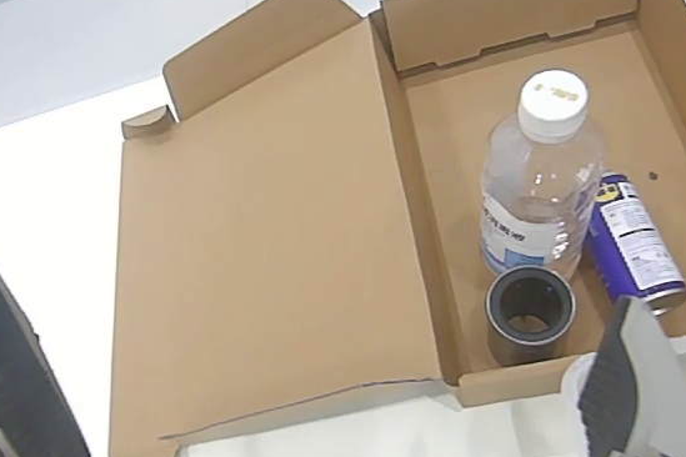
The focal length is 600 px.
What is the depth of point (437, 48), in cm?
50.7
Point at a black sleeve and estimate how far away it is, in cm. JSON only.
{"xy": [526, 320], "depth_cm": 37.2}
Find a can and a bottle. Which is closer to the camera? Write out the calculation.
Can: at (636, 241), depth: about 37.4 cm
Bottle: at (541, 184), depth: about 30.3 cm
Comparison: 30.3 < 37.4
Answer: bottle
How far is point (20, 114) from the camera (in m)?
1.965
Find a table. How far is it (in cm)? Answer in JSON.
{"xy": [0, 231], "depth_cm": 59.6}
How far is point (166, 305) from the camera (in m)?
0.487
